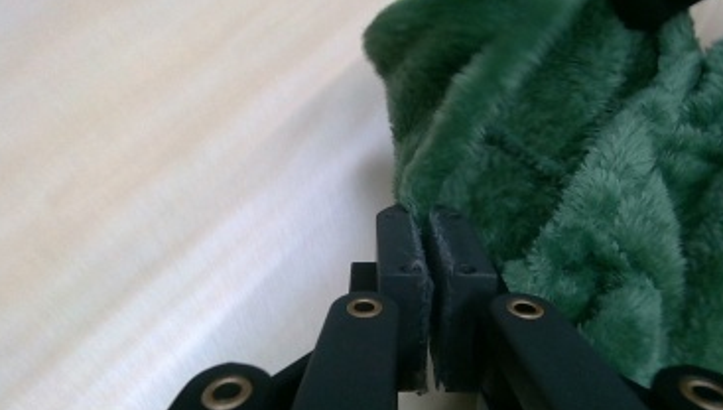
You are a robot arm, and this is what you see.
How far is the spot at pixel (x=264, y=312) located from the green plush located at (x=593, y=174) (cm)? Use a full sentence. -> A straight line from the spot at pixel (x=264, y=312) to the green plush located at (x=593, y=174) would be 11.4 cm long.
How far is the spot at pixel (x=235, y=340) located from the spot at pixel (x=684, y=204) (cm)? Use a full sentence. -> A straight line from the spot at pixel (x=235, y=340) to the spot at pixel (x=684, y=204) would be 14.2 cm long.
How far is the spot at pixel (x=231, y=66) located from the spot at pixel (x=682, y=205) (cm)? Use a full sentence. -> A straight line from the spot at pixel (x=231, y=66) to the spot at pixel (x=682, y=205) would be 18.7 cm long.
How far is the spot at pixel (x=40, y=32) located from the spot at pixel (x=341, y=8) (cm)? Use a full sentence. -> A straight line from the spot at pixel (x=40, y=32) to the spot at pixel (x=341, y=8) would be 14.5 cm long.
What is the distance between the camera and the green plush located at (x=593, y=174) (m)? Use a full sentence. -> Seen from the camera, the green plush located at (x=593, y=174) lies at a depth of 0.095 m.
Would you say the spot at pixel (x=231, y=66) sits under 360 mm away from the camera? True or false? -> True
